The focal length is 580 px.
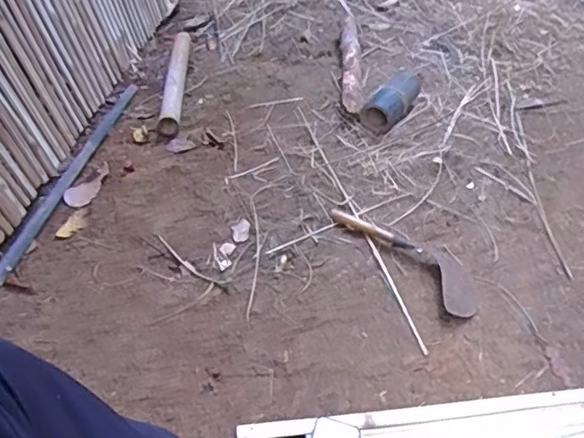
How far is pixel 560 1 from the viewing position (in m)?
2.529

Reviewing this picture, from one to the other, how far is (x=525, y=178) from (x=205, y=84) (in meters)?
0.999

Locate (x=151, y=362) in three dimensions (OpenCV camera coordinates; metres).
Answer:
(-0.255, 0.260, 1.038)

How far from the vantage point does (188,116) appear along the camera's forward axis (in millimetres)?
1670

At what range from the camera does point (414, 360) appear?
1084mm

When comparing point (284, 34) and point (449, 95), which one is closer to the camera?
point (449, 95)

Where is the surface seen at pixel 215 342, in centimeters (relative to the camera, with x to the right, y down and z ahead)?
(-14.5, 23.4, 108.8)

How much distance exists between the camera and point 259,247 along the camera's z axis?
4.165 feet

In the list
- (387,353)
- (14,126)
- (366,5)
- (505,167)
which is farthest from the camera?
(366,5)

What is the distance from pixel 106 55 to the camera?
1.813m

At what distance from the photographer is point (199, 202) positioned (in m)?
1.389

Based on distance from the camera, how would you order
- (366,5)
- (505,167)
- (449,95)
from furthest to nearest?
1. (366,5)
2. (449,95)
3. (505,167)

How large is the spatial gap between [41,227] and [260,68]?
3.199ft

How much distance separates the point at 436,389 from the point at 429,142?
78.3 cm

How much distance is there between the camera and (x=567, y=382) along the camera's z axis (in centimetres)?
106.9

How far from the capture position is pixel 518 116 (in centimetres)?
175.9

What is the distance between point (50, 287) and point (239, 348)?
1.320 feet

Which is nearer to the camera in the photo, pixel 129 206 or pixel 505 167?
pixel 129 206

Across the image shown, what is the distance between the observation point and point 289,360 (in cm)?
106.9

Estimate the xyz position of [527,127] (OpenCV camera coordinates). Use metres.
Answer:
(0.699, -0.273, 1.725)

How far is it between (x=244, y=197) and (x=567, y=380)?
30.92 inches

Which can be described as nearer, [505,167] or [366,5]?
[505,167]

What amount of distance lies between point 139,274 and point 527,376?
78.6cm
